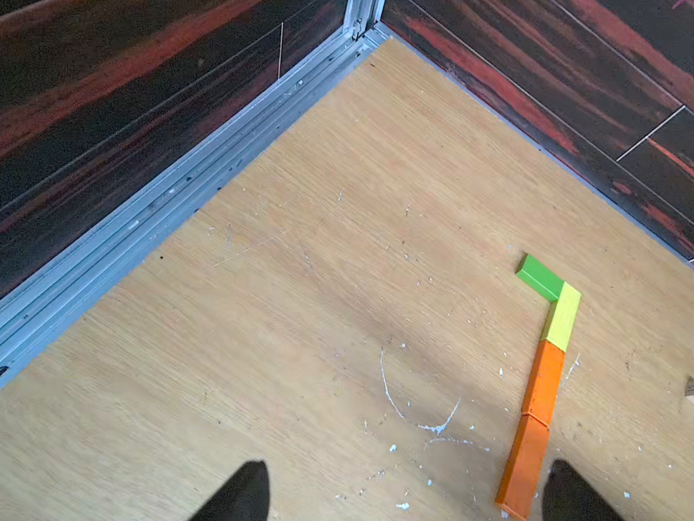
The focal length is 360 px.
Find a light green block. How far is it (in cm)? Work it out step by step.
Position in the image: (540, 278)
Edges: (520, 262), (560, 294)
Apparent size = √((560 - 520)² + (294 - 262)²) = 51 px
Actual size ≈ 6.5 cm
Depth = focal length × actual size / apparent size = 360 × 6.5 / 51 = 45.9 cm
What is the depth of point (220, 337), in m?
0.324
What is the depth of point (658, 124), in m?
0.492
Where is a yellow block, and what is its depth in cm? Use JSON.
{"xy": [557, 329], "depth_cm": 44.2}
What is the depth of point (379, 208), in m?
0.435
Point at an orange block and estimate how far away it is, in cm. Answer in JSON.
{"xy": [518, 484], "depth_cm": 35.4}
